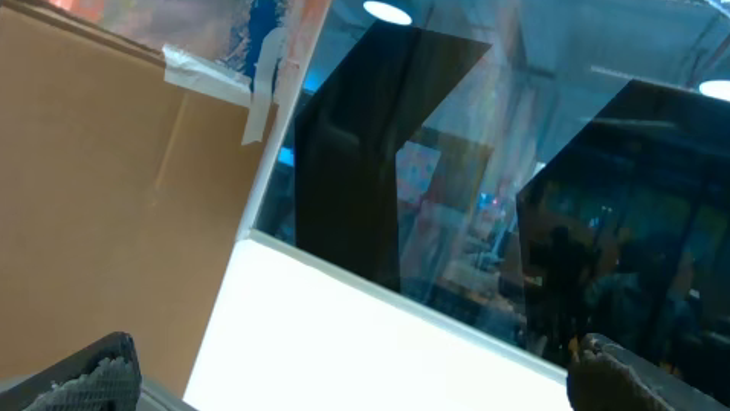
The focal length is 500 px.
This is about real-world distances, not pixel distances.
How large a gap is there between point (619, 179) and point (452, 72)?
29.5 cm

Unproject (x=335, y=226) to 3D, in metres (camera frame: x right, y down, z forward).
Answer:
(-0.052, 0.036, 0.857)

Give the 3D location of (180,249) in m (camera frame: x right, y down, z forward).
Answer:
(-0.283, 0.068, 0.758)

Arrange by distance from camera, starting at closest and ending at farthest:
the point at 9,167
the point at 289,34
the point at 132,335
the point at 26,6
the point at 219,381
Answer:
the point at 26,6, the point at 9,167, the point at 132,335, the point at 289,34, the point at 219,381

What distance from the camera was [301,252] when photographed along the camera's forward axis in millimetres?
873

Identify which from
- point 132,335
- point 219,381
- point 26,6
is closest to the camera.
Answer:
point 26,6

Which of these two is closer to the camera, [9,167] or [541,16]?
[9,167]

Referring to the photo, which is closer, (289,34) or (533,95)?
(533,95)

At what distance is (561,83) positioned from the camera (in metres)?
0.74

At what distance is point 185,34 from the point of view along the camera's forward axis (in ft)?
2.04

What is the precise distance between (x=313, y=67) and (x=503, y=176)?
1.266 ft

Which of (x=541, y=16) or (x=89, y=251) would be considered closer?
(x=89, y=251)

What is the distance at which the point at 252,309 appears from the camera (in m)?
0.88

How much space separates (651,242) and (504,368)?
0.883ft

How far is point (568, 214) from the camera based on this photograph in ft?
2.38

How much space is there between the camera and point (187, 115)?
0.67m

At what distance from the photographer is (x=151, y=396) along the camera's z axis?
49.2cm

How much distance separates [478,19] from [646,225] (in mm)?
396

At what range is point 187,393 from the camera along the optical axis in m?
0.91

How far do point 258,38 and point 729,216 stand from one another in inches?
27.60

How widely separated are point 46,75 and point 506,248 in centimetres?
62.8

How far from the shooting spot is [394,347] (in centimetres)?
78.6

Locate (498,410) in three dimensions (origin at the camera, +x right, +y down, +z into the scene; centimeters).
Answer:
(19.1, 29.2, 72.5)
